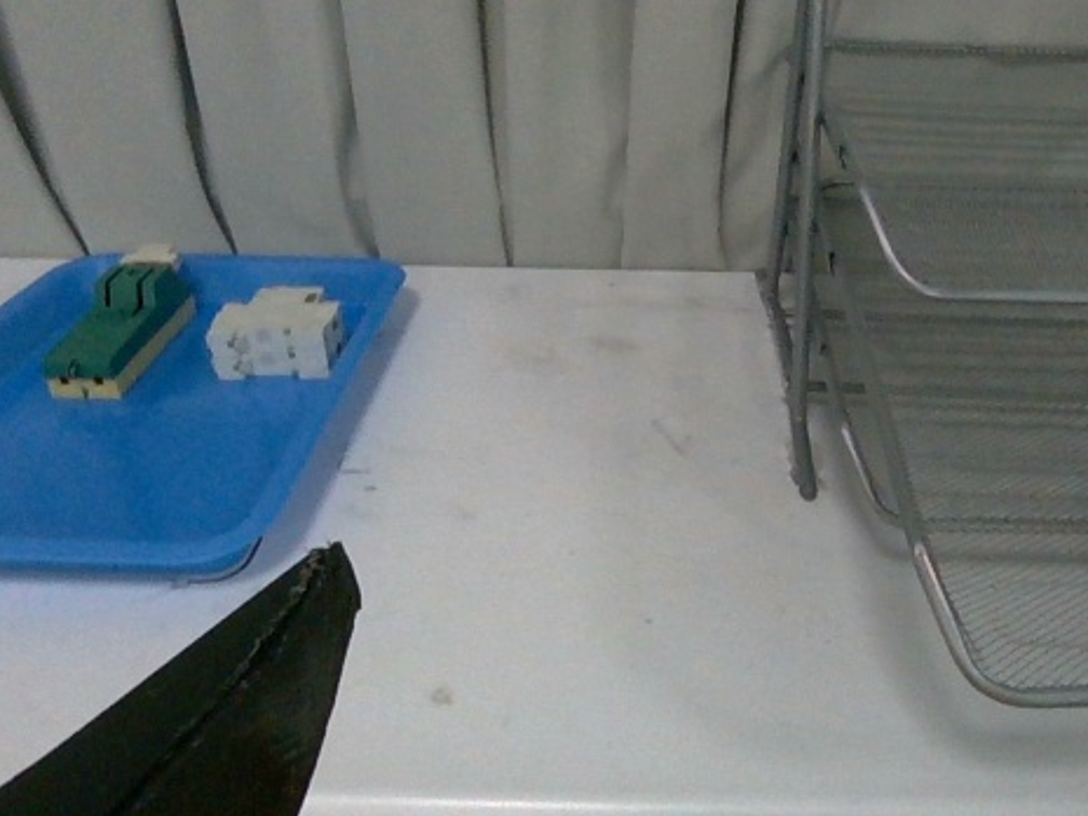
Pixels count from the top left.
Suppose the fingers open to 10 cm. Is the white terminal block located at (x=277, y=336) too wide to slip between them? Answer in JSON.

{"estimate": false}

where is the flat blue plastic tray located at (x=123, y=420) relative to the white terminal block located at (x=277, y=336) in camera left/right, up/down, forward/back terms? Report lengths in centimeters. Positive means right and down and forward. Answer in JSON.

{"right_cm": -8.2, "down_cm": 5.3, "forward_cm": -3.5}

